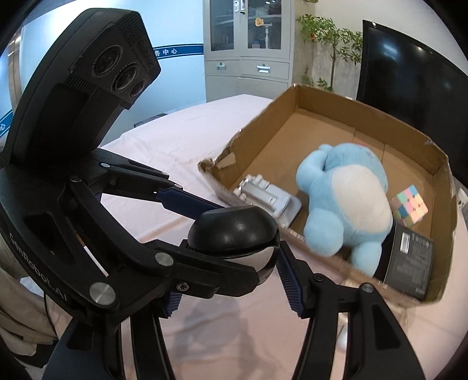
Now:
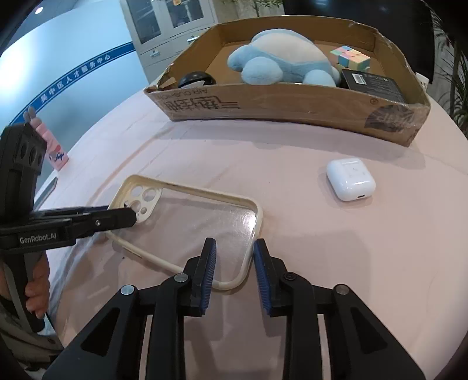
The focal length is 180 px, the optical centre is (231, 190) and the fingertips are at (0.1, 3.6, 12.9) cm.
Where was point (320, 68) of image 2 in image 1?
[377, 241]
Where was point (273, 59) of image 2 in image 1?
[342, 222]
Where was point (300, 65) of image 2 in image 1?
[362, 234]
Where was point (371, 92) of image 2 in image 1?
[405, 265]
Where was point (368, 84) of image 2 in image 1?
[408, 252]
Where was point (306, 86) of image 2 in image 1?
[354, 268]
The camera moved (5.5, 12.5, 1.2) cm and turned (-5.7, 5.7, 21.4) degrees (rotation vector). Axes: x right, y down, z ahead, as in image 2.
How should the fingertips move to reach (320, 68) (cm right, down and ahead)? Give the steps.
Same point in image 1: (377, 241)
Lens distortion: too large to triangulate
Depth by eye ~ 15.9 cm
Right of the camera ~ 10.5 cm
Down from the camera ~ -14.5 cm
Offset = (right, down, depth) - fingertips = (10.5, -14.5, 15.9) - (0.1, 3.6, 12.9) = (10.4, -18.1, 3.0) cm
If I closed now, would that point be between the fingertips? no
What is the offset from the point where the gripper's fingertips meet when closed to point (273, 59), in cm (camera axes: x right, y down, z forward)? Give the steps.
Same point in image 1: (342, 222)
Lens distortion: too large to triangulate
Depth by eye ~ 16.4 cm
Right of the camera ~ 4.8 cm
Down from the camera ~ -15.1 cm
Offset = (right, down, depth) - fingertips = (4.8, -15.1, 16.4) - (0.1, 3.6, 12.9) = (4.7, -18.7, 3.5) cm
If I closed now, would that point be between the fingertips? no
